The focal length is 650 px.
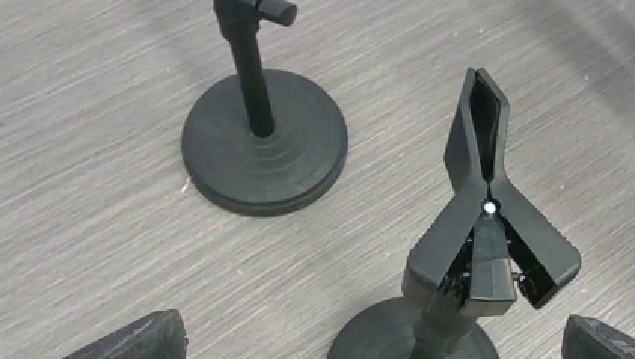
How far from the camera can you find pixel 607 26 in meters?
0.524

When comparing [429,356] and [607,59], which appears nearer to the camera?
[429,356]

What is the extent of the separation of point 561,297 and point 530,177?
0.300ft

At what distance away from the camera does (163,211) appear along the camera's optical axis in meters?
0.446

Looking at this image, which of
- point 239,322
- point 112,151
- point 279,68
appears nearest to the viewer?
point 239,322

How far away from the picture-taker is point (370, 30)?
0.523 metres

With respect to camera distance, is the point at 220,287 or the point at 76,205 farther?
the point at 76,205

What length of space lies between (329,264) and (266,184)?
6.7cm

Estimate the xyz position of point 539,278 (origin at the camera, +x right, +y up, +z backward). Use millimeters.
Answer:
(66, -29, -185)

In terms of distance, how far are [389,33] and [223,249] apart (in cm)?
21.8

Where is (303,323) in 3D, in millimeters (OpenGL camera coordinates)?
(-8, -90, -404)

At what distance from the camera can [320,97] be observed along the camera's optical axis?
0.474 meters

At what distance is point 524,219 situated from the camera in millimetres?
189

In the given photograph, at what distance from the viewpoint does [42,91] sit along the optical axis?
498 mm

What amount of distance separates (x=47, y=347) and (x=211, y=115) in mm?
182

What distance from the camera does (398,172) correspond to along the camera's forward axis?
0.458 metres

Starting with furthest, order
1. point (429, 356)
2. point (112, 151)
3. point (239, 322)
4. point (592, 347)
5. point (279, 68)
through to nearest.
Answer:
1. point (279, 68)
2. point (112, 151)
3. point (239, 322)
4. point (429, 356)
5. point (592, 347)

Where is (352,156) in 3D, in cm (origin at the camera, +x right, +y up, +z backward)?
(2.6, 1.6, -46.6)

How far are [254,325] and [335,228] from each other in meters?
0.084

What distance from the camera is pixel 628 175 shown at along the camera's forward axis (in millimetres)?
453

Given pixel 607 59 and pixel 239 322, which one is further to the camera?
pixel 607 59

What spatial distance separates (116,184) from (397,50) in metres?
0.229

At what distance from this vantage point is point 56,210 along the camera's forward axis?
1.471ft
